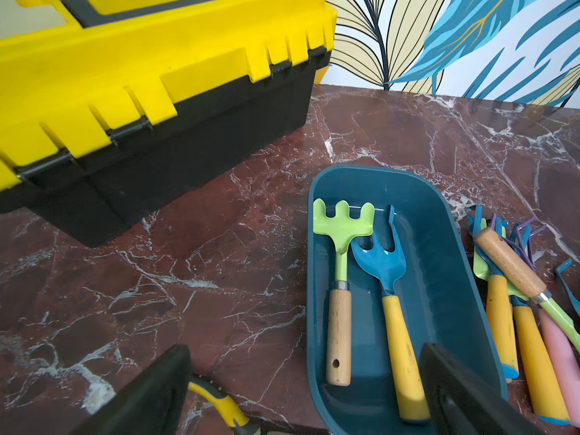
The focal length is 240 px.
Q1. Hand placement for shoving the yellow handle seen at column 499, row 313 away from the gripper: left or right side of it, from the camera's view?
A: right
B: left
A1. B: left

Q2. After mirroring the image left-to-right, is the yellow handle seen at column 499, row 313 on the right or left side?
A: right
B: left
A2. B: left

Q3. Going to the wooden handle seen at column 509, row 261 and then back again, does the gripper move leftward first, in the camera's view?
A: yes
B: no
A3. B: no

